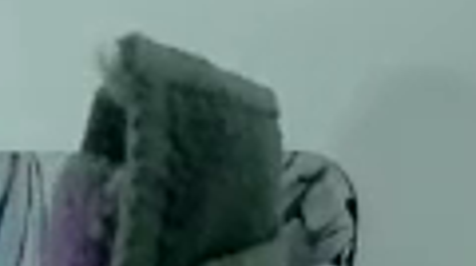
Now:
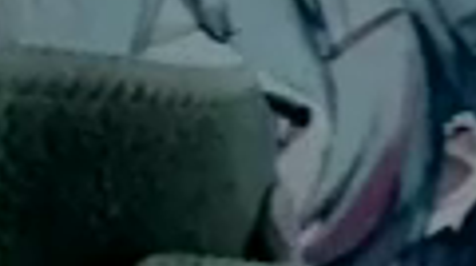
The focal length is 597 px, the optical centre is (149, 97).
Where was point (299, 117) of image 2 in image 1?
out of view
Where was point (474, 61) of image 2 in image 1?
out of view
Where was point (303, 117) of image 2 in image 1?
out of view
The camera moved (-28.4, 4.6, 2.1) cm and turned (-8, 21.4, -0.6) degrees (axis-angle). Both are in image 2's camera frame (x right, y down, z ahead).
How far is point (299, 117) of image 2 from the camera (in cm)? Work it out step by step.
In image 1: out of view, so can't triangulate
Depth by eye ≈ 15.3 cm
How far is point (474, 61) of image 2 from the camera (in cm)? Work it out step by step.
In image 1: out of view, so can't triangulate
Depth by eye ≈ 15.4 cm
